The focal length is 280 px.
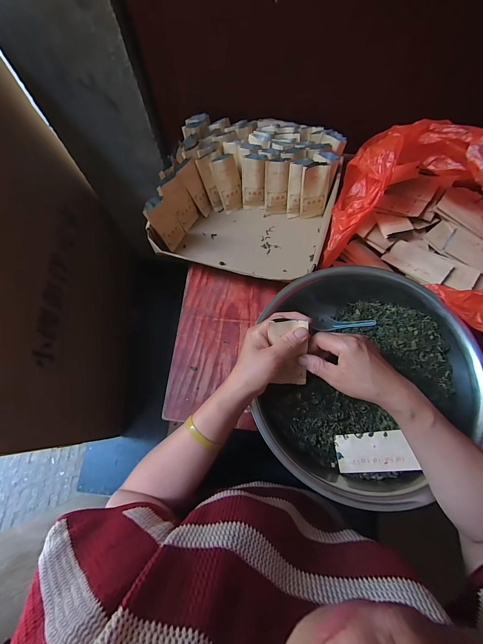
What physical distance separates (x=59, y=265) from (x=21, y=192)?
0.169 metres

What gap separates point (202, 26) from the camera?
1.791 feet

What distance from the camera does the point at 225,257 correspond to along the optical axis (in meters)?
0.578

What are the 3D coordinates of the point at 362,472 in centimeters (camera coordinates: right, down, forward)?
(17.4, 21.6, 40.5)

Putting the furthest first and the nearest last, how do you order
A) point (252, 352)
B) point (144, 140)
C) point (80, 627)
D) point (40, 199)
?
point (144, 140), point (40, 199), point (252, 352), point (80, 627)

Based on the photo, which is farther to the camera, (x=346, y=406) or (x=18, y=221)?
(x=18, y=221)

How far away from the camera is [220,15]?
1.757 feet

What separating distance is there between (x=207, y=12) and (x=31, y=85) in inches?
15.28

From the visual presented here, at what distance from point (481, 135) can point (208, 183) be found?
443 millimetres

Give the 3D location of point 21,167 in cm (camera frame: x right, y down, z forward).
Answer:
(-43.3, -30.4, 55.5)

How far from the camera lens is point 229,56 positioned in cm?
58.1

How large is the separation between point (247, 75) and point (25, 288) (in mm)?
652

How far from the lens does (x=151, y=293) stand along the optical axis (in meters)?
1.110

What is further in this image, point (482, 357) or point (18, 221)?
point (18, 221)

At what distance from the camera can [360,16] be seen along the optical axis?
47.8 centimetres

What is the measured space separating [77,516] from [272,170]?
59.7 cm

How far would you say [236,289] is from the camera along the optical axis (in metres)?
0.558

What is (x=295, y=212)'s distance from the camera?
594 millimetres

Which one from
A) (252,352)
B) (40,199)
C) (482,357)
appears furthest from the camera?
(40,199)

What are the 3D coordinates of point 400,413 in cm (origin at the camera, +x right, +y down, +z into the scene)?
(18.4, 10.5, 32.5)

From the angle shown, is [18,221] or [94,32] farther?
[18,221]

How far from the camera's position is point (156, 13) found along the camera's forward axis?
52.1 centimetres

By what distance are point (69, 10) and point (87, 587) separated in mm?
765
